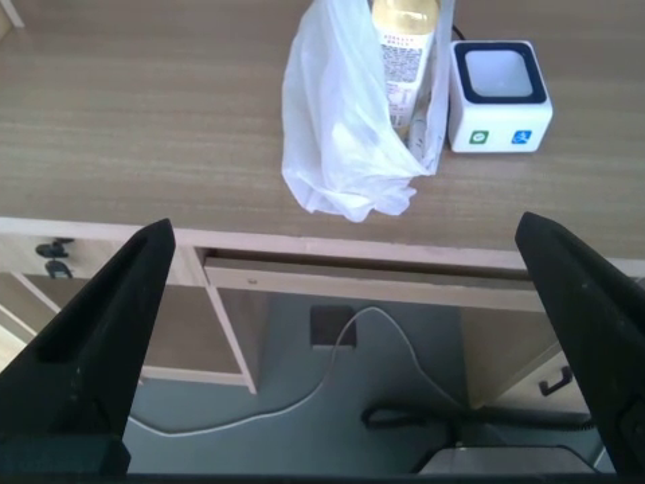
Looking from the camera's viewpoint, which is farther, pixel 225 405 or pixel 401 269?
pixel 225 405

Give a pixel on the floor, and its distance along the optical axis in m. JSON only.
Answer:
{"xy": [274, 445], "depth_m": 0.937}

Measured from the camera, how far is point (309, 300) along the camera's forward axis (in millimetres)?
1148

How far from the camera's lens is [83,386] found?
74 millimetres

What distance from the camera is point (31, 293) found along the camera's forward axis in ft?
2.097

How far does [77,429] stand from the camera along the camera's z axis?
0.072 meters

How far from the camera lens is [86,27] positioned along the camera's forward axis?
0.595 meters

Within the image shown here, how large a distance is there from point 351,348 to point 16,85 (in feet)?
2.722

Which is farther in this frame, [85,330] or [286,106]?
[286,106]

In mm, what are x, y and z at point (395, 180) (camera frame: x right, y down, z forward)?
(60, -50, 374)

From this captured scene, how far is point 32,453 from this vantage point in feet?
0.197

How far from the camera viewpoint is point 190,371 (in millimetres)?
922

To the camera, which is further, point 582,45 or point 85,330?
point 582,45

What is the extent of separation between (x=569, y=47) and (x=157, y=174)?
55.5 centimetres

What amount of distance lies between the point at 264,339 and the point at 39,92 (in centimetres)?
68.8

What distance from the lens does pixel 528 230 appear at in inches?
4.88

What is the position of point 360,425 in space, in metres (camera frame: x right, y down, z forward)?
(0.082, 0.401, 0.968)

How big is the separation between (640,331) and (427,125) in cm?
35.8
